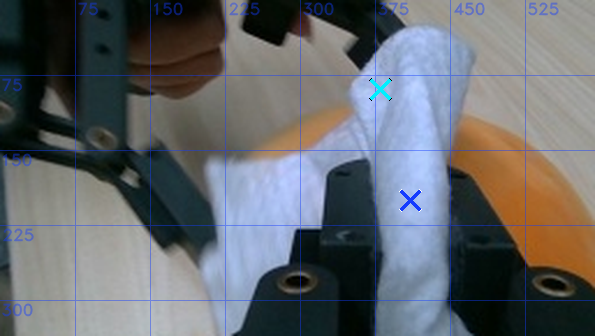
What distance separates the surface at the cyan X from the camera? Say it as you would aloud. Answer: Eleven centimetres
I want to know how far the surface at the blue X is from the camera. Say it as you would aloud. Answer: Eight centimetres
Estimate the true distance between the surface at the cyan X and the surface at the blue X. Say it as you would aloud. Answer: Four centimetres
